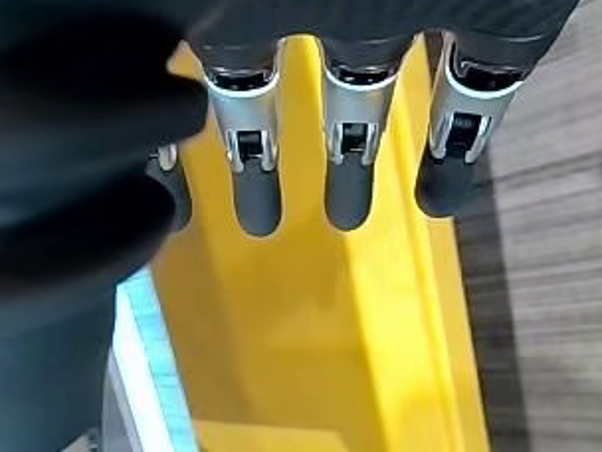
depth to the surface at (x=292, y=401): 63 centimetres
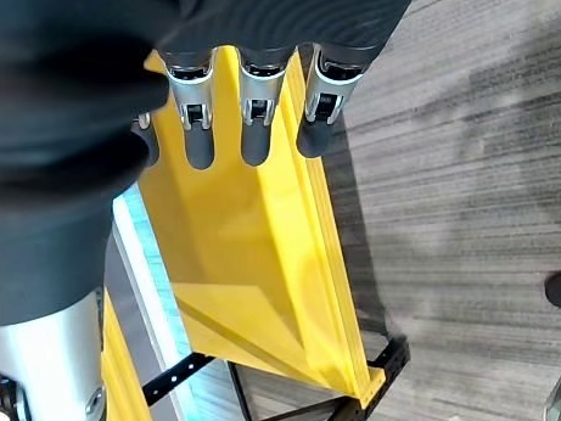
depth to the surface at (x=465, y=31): 55 centimetres
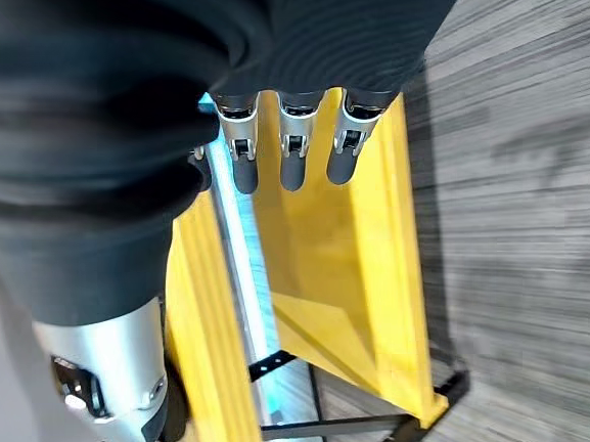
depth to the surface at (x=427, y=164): 64 centimetres
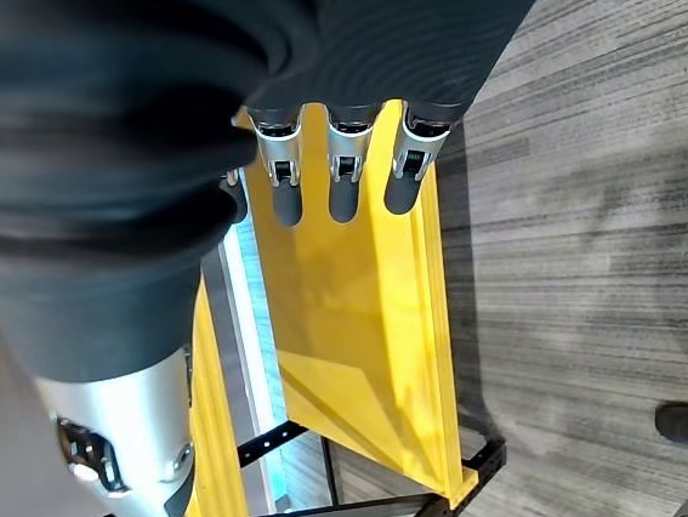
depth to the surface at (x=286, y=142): 15 centimetres
